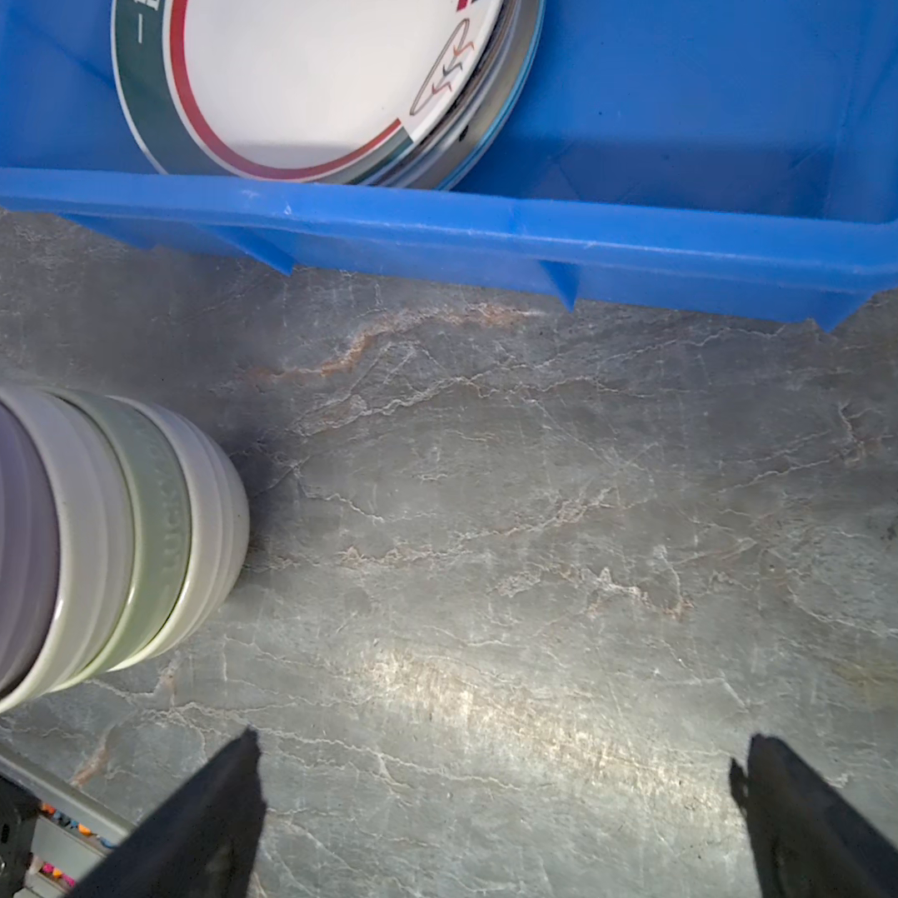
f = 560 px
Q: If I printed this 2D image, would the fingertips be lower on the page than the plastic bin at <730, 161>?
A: Yes.
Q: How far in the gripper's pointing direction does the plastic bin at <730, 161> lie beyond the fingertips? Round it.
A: Estimated 8 inches.
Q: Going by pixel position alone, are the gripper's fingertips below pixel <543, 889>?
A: No.
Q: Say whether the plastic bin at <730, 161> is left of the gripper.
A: no
